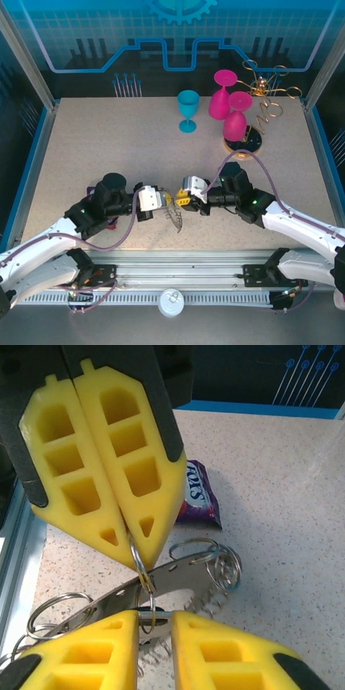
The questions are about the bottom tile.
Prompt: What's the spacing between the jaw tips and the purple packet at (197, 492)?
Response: 0.306m.

